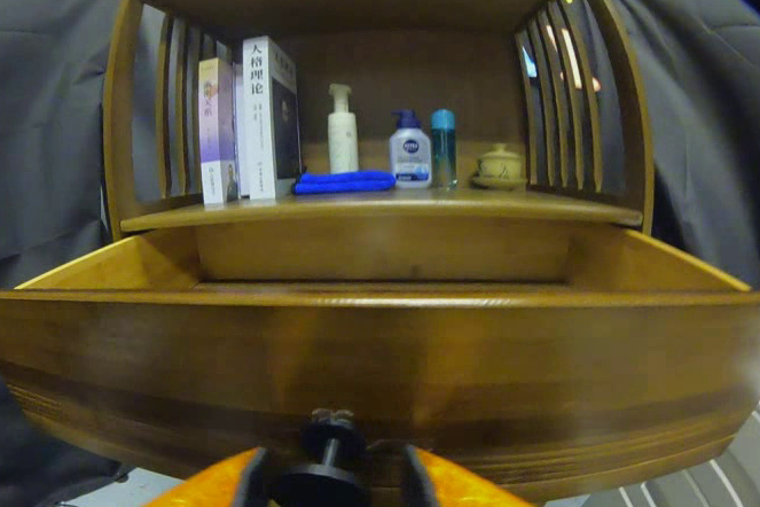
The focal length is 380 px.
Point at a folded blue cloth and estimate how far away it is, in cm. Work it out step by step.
Location: (344, 181)
Edge pixels: (293, 186), (396, 179)
Size in pixels = sqrt((396 - 293)**2 + (186 - 179)**2) = 103 px
Physical size ~ 14.0 cm
Distance = focal length * physical size / size in pixels = 380 * 14.0 / 103 = 51.7 cm
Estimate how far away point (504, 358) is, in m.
0.132
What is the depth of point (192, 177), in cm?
48.0
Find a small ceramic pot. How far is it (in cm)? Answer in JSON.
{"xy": [499, 166], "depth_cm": 50.3}
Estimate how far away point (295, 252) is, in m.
0.425
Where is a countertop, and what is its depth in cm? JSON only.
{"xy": [577, 211], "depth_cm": 28.9}
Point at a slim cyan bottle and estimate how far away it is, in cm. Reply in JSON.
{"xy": [444, 148], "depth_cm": 50.8}
